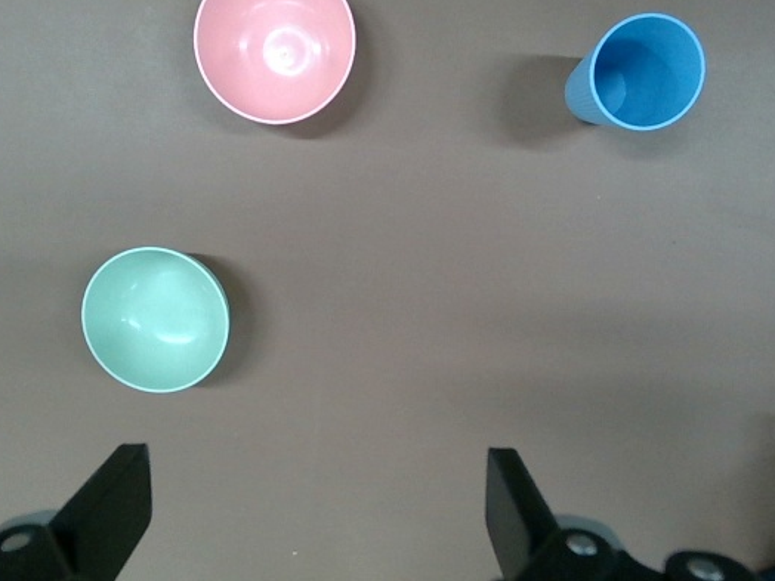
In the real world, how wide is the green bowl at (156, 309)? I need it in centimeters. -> 13.0 cm
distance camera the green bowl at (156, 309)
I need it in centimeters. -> 56.0 cm
